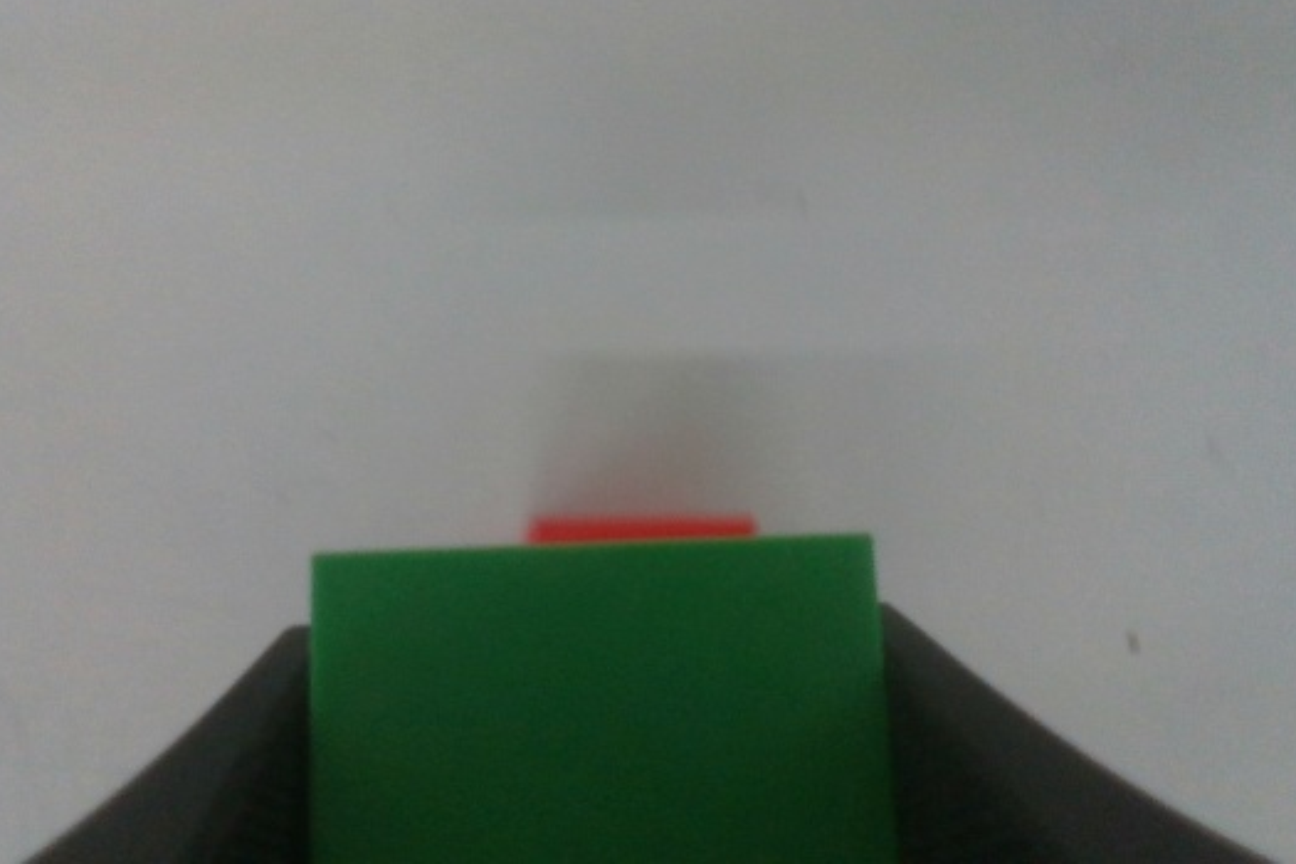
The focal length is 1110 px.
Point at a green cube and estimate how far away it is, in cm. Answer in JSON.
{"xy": [603, 704], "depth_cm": 10.7}
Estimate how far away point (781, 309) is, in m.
0.307
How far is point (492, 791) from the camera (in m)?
0.106
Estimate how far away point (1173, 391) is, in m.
0.309
